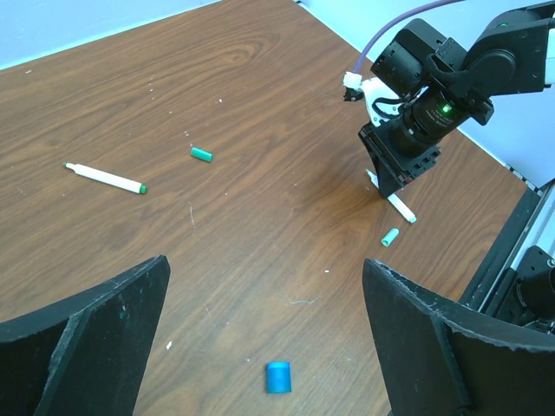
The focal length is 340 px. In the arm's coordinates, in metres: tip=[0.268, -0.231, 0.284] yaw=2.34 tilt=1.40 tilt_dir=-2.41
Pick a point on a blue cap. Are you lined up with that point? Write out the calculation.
Blue cap: at (278, 377)
Spot straight below the gripper: (225, 358)
Error right in the image ≈ 0.058 m
Error up in the image ≈ -0.020 m
Image right, in the arm's axes = (cos(yaw), sin(yaw)) = (cos(2.34), sin(2.34)) = (-0.696, 0.718)
Image up, in the arm's axes = (-sin(yaw), cos(yaw)) = (-0.718, -0.696)
Move = error right * image right + error up * image up = 0.058 * (-0.696, 0.718) + (-0.020) * (-0.718, -0.696) = (-0.026, 0.056) m
Target = tip + move = (0.268, -0.231) + (-0.026, 0.056) = (0.242, -0.175) m
Length of the move = sqrt((-0.026)^2 + 0.056^2) = 0.062 m
Lined up (within 0.02 m)? 0.062 >= 0.02, so no
